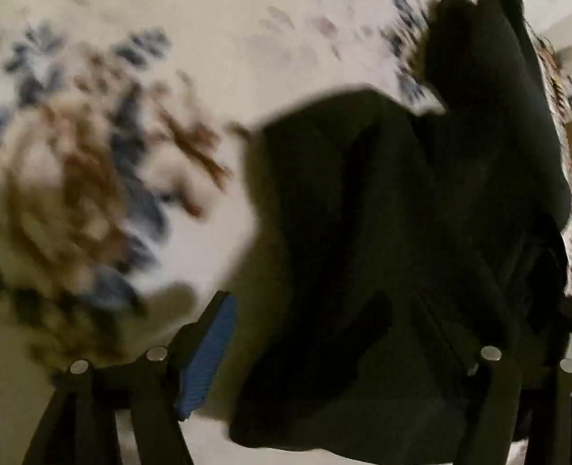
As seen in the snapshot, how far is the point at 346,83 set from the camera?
0.21 metres

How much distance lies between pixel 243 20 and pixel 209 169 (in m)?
0.12

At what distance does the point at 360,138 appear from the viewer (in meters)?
0.18

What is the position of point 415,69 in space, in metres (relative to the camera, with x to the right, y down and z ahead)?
(0.128, -0.167, 0.246)

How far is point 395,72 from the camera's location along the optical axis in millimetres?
233

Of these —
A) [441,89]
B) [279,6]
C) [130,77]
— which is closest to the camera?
[130,77]

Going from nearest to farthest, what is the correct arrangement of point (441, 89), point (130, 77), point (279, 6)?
point (130, 77), point (279, 6), point (441, 89)

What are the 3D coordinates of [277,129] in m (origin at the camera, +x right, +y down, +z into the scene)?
(-0.007, -0.064, 0.176)

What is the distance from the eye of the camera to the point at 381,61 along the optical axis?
0.23 meters

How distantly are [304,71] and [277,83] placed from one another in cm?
2.6

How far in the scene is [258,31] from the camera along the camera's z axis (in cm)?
18.1

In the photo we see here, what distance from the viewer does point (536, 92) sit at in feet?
0.73

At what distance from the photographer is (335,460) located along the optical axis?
17.5cm

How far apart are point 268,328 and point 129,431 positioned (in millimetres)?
113

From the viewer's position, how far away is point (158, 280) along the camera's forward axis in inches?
5.75

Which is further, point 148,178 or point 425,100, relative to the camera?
point 425,100

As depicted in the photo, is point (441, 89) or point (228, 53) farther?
point (441, 89)

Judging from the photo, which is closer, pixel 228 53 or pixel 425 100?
pixel 228 53

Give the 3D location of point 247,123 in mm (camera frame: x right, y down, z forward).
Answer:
(-25, -67, 174)

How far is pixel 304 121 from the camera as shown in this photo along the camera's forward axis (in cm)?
17.7

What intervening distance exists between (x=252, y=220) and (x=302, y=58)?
12.9 centimetres

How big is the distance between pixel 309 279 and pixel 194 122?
115 millimetres

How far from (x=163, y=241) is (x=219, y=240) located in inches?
1.27
